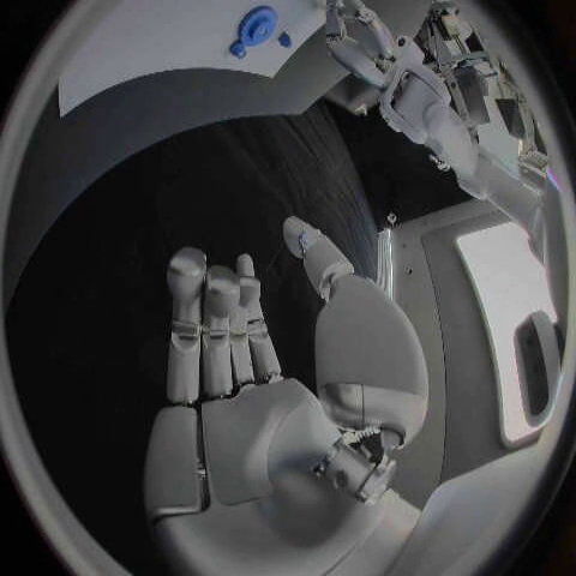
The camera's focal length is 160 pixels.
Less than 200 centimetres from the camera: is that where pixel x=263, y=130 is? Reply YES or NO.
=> YES.
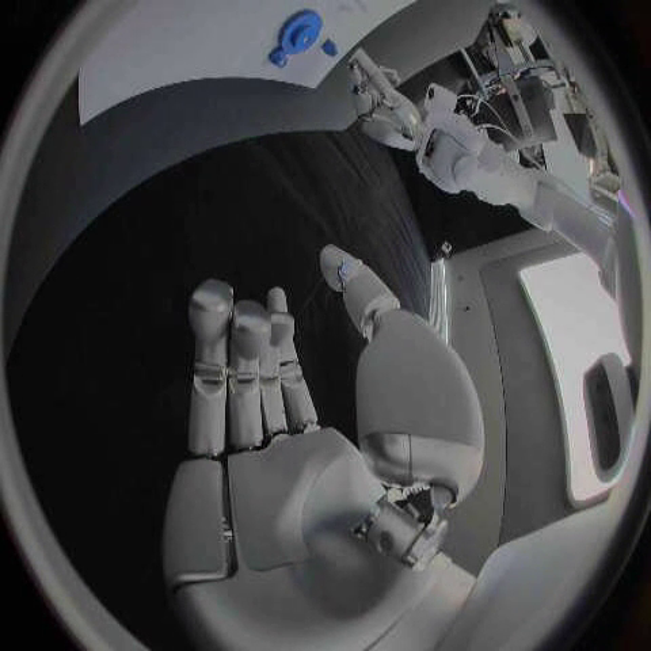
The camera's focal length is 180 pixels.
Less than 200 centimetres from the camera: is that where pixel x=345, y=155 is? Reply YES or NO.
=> YES.
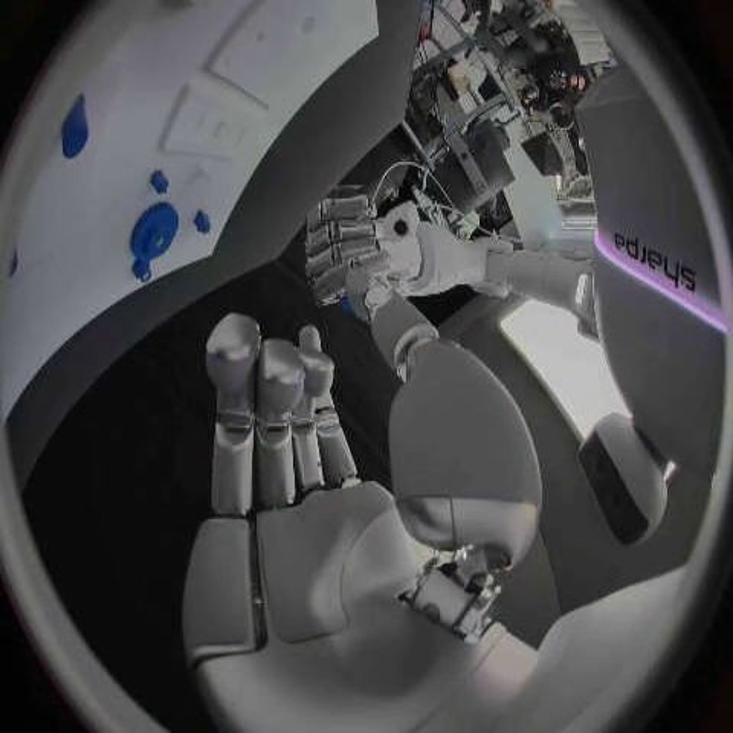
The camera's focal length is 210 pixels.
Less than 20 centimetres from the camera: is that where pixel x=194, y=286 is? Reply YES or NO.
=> NO.
